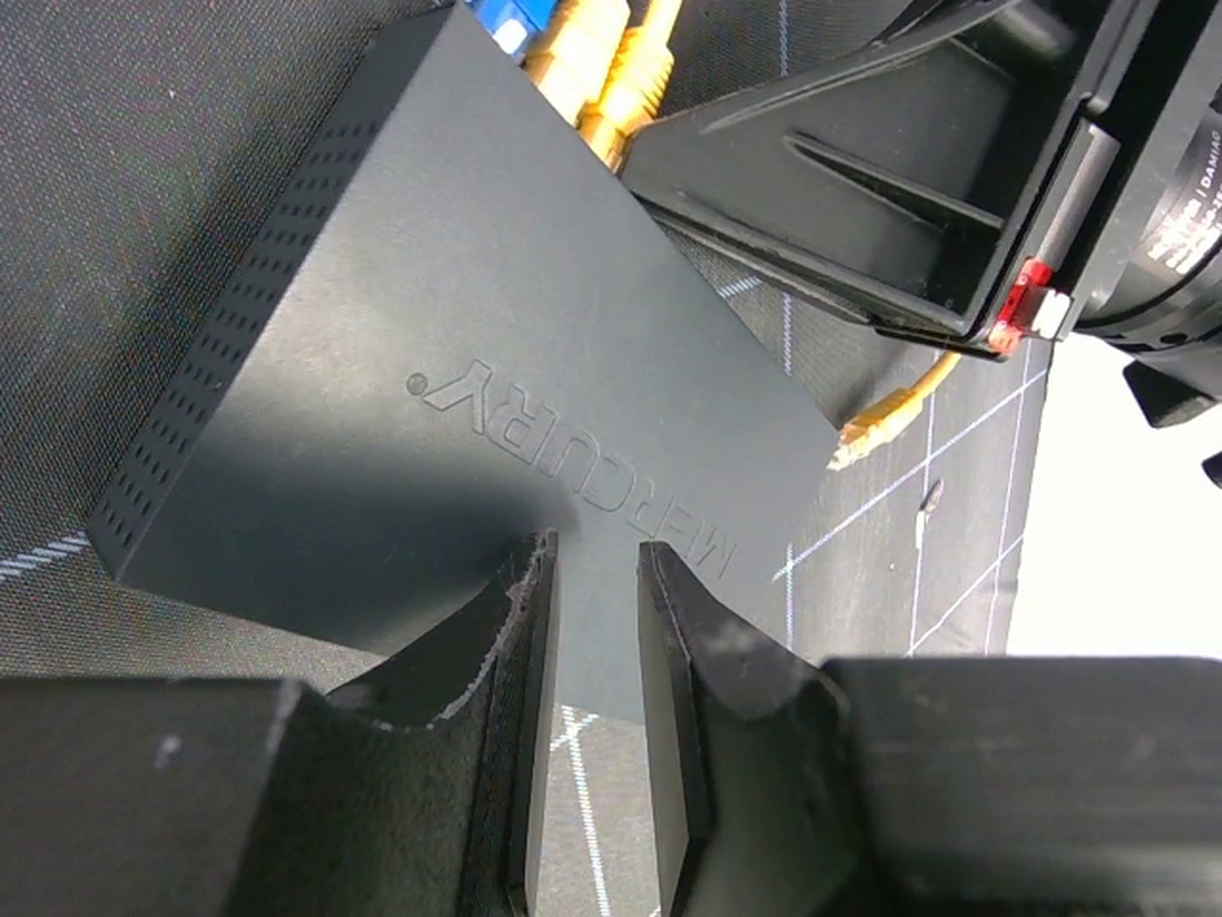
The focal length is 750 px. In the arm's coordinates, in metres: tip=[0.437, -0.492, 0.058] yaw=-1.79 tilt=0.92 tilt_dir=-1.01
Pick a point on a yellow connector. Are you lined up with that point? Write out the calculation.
Yellow connector: pixel (569, 58)
Where the gripper would land if lowered straight down: (564, 540)
Gap right in the picture ≈ 0.007 m
Gap up in the picture ≈ 0.093 m
Picture right, in the arm's axes = (cos(yaw), sin(yaw)) = (cos(-1.79), sin(-1.79)) = (-0.217, -0.976)
Picture up, in the arm's axes = (-sin(yaw), cos(yaw)) = (0.976, -0.217)
Move = gap right · picture right + gap up · picture up = 0.007 · (-0.217, -0.976) + 0.093 · (0.976, -0.217) = (0.089, -0.027) m
Goal = tip + move = (0.437, -0.492) + (0.089, -0.027) = (0.526, -0.519) m
Length of the move = √(0.089² + (-0.027)²) = 0.093 m
Lined up (within 0.02 m)? 0.093 ≥ 0.02, so no
